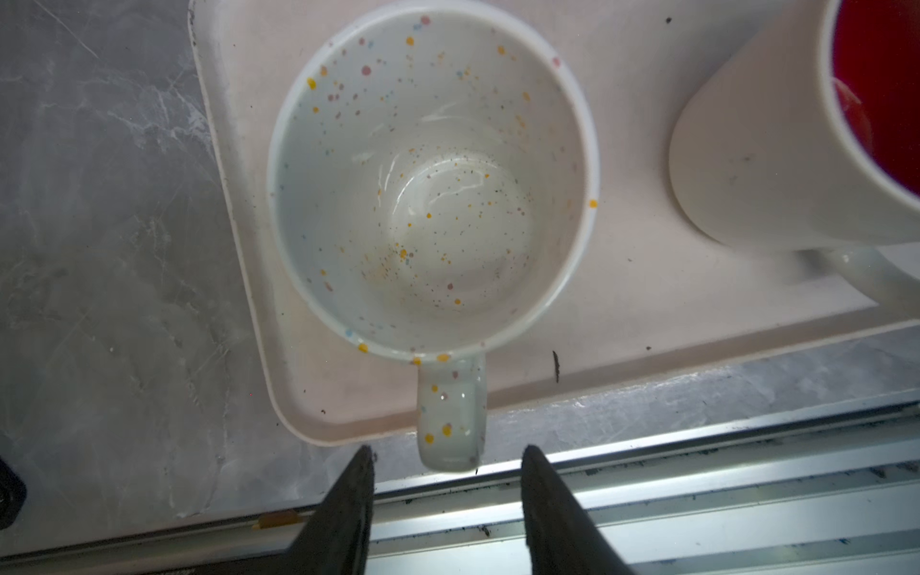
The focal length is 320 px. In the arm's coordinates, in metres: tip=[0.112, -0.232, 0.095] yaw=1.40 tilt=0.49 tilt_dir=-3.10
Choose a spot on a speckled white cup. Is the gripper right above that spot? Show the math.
Speckled white cup: pixel (433, 189)
Spot straight below the gripper: (450, 464)
Offset right in the image ≈ -0.018 m
Offset up in the image ≈ 0.098 m
Image right, in the arm's axes = (cos(yaw), sin(yaw)) = (cos(1.40), sin(1.40)) = (0.170, 0.985)
Image up, in the arm's axes = (-sin(yaw), cos(yaw)) = (-0.985, 0.170)
Move = offset right * image right + offset up * image up = -0.018 * (0.170, 0.985) + 0.098 * (-0.985, 0.170) = (-0.100, -0.001) m
Goal = tip + move = (0.112, -0.232) + (-0.100, -0.001) = (0.012, -0.233) m
Length of the move = sqrt((-0.100)^2 + (-0.001)^2) = 0.100 m
Lined up (within 0.02 m)? 0.100 >= 0.02, so no
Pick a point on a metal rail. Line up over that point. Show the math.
Metal rail: pixel (696, 478)
Spot straight below the gripper: (450, 464)
Offset right in the image ≈ 0.116 m
Offset up in the image ≈ -0.043 m
Image right, in the arm's axes = (cos(yaw), sin(yaw)) = (cos(1.40), sin(1.40)) = (0.170, 0.985)
Image up, in the arm's axes = (-sin(yaw), cos(yaw)) = (-0.985, 0.170)
Move = offset right * image right + offset up * image up = 0.116 * (0.170, 0.985) + (-0.043) * (-0.985, 0.170) = (0.062, 0.107) m
Goal = tip + move = (0.112, -0.232) + (0.062, 0.107) = (0.174, -0.125) m
Length of the move = sqrt(0.062^2 + 0.107^2) = 0.124 m
Lined up already (within 0.02 m)? 0.124 >= 0.02, so no
